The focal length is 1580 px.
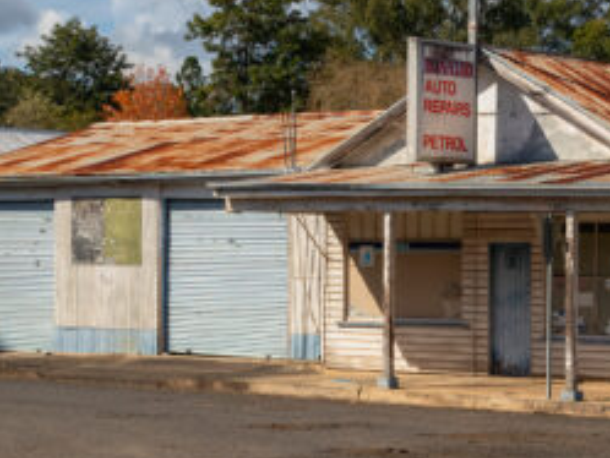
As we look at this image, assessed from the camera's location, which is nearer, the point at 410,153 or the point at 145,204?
the point at 410,153

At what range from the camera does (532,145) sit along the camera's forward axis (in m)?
23.2

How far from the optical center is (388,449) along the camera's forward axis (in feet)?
49.1

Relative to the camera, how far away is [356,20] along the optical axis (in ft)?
218

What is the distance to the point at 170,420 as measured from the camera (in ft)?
58.8

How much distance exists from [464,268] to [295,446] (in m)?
8.76

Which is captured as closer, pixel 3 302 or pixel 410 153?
pixel 410 153

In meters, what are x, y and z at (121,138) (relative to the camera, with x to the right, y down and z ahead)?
(-3.76, -1.88, 33.19)

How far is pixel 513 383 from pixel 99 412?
240 inches

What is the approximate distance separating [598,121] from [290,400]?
5.85 meters

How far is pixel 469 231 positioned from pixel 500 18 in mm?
42949

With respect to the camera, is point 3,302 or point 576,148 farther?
point 3,302

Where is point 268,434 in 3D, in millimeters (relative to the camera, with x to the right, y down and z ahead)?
(-367, 2101, 16339)

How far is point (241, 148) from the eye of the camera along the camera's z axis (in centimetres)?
2982

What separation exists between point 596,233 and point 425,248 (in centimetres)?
311

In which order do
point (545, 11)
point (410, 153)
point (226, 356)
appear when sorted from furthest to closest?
point (545, 11) → point (226, 356) → point (410, 153)

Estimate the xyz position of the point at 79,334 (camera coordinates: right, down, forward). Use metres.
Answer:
(-4.09, 1.92, 29.55)

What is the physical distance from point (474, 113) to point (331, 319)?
429 cm

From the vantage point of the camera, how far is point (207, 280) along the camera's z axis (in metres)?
28.0

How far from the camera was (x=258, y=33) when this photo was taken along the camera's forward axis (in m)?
65.9

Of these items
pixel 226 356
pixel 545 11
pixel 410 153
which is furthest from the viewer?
pixel 545 11

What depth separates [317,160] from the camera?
2534cm

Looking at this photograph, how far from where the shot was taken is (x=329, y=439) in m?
15.9
